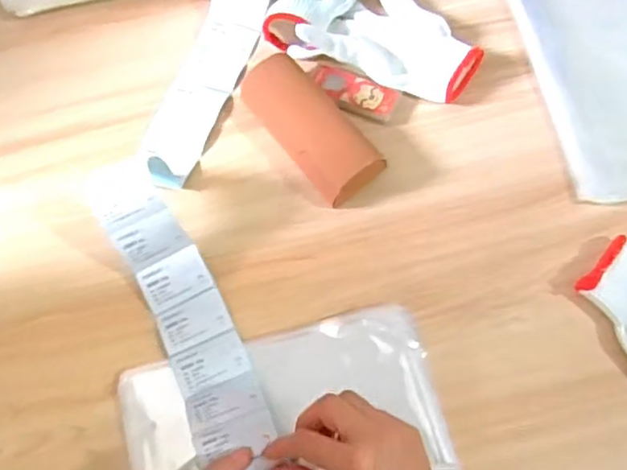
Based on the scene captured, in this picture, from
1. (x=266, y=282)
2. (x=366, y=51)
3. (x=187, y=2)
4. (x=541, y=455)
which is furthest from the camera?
(x=187, y=2)

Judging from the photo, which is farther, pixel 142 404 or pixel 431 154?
pixel 431 154

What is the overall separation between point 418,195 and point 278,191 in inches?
5.11

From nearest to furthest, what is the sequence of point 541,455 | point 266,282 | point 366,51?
point 541,455, point 266,282, point 366,51

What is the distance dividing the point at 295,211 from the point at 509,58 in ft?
0.904

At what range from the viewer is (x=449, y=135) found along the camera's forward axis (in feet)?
2.038

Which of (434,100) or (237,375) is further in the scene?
(434,100)

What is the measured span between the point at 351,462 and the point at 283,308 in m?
0.196

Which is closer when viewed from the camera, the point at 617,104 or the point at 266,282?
the point at 266,282

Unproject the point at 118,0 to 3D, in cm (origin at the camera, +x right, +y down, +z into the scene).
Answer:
(-21.9, -26.4, 72.8)

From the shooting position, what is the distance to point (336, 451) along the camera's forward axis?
16.03 inches

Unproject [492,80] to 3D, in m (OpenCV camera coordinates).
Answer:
(0.180, -0.156, 0.651)

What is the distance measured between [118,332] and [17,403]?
0.099 metres

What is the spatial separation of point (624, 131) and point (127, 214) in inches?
19.29

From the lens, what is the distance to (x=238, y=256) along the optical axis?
1.901 ft

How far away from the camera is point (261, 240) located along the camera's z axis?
0.585m

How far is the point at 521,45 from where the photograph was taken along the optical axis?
2.176 feet

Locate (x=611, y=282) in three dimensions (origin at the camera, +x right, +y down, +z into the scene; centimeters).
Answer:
(24.8, 4.0, 54.0)

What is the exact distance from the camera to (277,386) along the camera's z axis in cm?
51.0

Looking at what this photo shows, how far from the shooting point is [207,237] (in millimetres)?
579

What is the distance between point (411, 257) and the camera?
0.574m

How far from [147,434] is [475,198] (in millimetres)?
347

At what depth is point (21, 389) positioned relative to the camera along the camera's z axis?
546 millimetres
